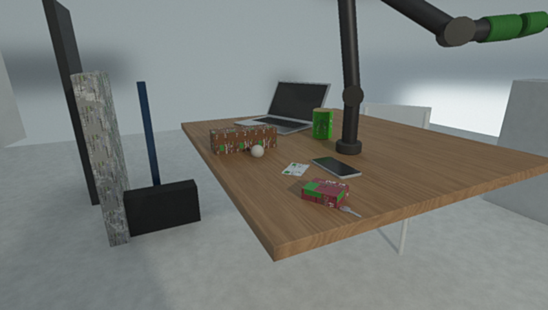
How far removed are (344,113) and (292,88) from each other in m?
0.567

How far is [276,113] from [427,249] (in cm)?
129.4

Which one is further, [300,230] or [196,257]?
[196,257]

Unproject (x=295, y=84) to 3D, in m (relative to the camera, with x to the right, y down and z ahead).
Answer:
(0.103, -0.345, 1.382)

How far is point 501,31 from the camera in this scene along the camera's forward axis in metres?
0.647

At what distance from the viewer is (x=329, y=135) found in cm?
105.2

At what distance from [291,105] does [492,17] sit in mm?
836

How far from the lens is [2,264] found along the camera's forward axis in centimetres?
167.4

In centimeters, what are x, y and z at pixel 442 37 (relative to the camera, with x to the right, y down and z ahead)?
(39.1, -27.4, 65.2)

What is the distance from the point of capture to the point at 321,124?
40.62 inches

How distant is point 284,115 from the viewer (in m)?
1.374

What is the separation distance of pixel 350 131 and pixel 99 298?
1.492m

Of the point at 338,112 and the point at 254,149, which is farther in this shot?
the point at 338,112

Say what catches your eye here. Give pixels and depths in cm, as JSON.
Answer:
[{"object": "laptop", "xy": [292, 106], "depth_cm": 135.7}, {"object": "box", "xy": [325, 192], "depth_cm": 57.6}, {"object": "card", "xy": [295, 169], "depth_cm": 76.9}]

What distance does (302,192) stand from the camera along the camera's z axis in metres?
0.602

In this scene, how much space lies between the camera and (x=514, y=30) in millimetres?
649

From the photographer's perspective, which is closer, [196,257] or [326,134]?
[326,134]

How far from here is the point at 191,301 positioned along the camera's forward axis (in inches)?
55.25
